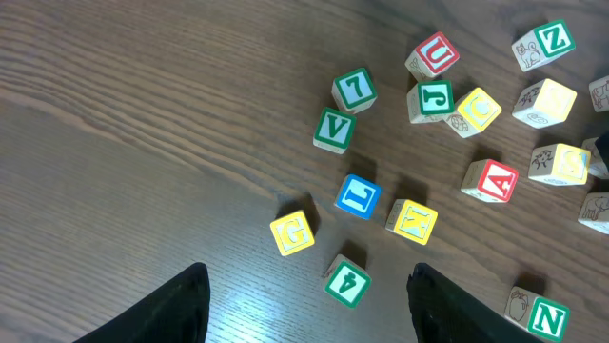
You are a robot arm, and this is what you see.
Which is nearer the right edge of the frame, the cube seen at x=434, y=55 or the yellow block seen at x=290, y=228?
1. the yellow block 2. the cube
-> 2.
Viewing this photo on a small screen that starts at the top and scrolls down, which of the cube seen at x=434, y=55 or the yellow block seen at x=290, y=228 comes into view first?
1. the yellow block 2. the cube
-> 2.
Would a gripper moving from the cube seen at x=434, y=55 to the yellow block seen at x=290, y=228 need to go leftward in the frame?
1. yes 2. no
-> 1.
